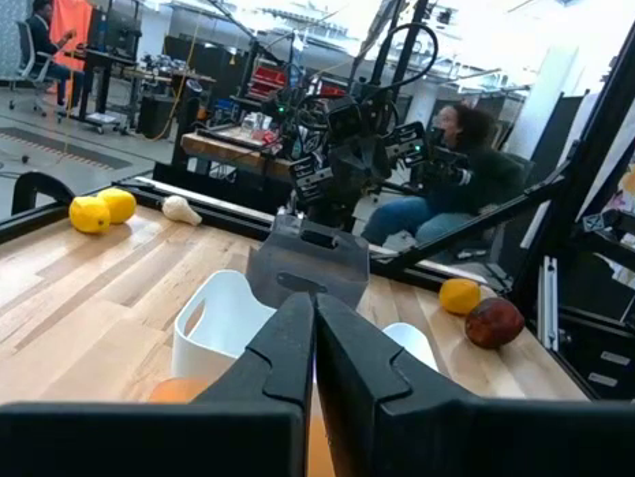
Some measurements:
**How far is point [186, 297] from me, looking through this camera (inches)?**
approximately 19.8 in

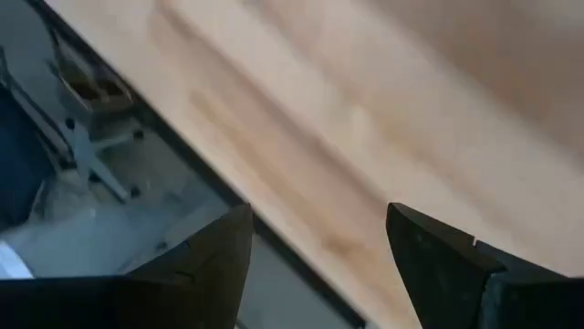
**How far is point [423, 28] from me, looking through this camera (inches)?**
approximately 7.0 in

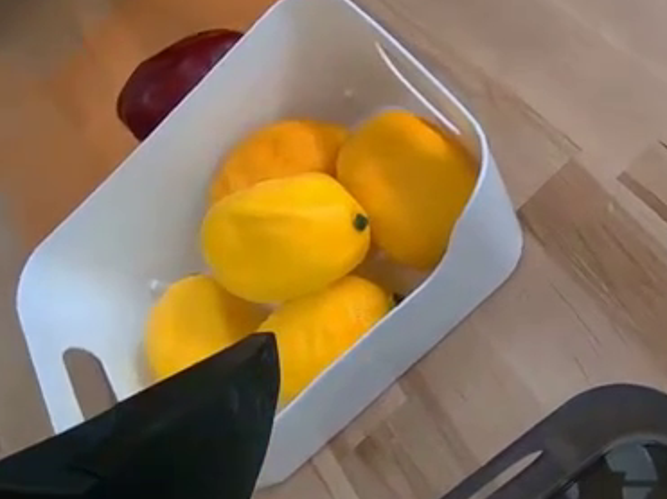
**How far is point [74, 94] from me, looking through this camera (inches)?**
approximately 18.7 in

